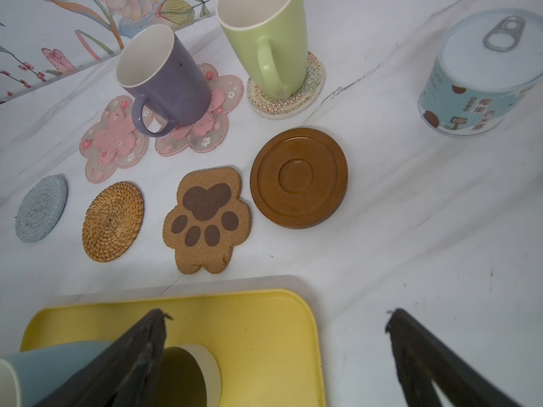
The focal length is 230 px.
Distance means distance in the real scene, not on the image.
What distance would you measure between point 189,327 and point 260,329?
0.082 m

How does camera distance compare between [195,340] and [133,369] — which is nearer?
[133,369]

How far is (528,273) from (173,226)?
0.342 metres

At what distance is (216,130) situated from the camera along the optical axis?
0.312 metres

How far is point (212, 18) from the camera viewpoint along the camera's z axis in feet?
1.268

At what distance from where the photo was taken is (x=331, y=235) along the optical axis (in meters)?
0.231

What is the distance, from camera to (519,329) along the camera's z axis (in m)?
0.172

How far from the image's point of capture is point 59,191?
378 mm

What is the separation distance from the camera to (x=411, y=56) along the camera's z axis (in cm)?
25.2

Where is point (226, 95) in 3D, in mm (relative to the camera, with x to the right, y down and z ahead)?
(-65, -147, 324)

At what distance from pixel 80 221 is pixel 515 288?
1.680 ft

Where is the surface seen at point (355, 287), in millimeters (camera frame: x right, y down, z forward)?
(78, 72, 213)

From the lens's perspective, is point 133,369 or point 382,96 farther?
point 382,96

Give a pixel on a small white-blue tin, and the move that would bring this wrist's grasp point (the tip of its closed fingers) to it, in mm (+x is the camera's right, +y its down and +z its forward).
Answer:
(489, 74), offset (166, -138, 70)

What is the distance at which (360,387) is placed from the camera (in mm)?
194

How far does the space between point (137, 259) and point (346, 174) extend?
0.906 feet

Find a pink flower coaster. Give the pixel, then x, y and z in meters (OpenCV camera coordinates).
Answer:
(204, 134), at (-0.094, -0.091, 0.317)

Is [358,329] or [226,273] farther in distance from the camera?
[226,273]

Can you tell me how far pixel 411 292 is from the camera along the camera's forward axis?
0.199 metres
